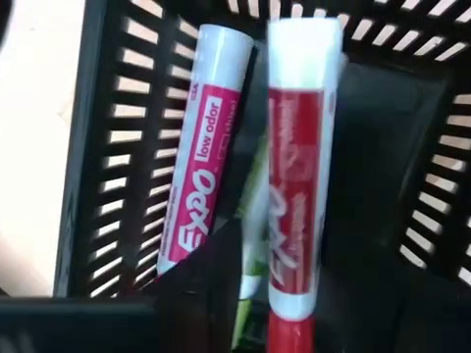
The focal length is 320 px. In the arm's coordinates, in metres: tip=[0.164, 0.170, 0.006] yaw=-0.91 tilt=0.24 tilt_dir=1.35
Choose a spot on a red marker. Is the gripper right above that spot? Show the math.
Red marker: at (294, 186)
Where the gripper would land: (284, 235)
Error right in the image ≈ 0.004 m
Error up in the image ≈ 0.021 m
Image right, in the arm's axes = (cos(yaw), sin(yaw)) = (cos(-0.91), sin(-0.91)) = (0.614, -0.790)
Image up, in the arm's axes = (-sin(yaw), cos(yaw)) = (0.790, 0.614)
Move = error right × image right + error up × image up = 0.004 × (0.614, -0.790) + 0.021 × (0.790, 0.614) = (0.019, 0.010) m
New position = tip + move = (0.164, 0.170) + (0.019, 0.010) = (0.183, 0.180) m
Length of the move = √(0.019² + 0.010²) = 0.021 m
Lined up (within 0.02 m)? 0.021 ≥ 0.02, so no
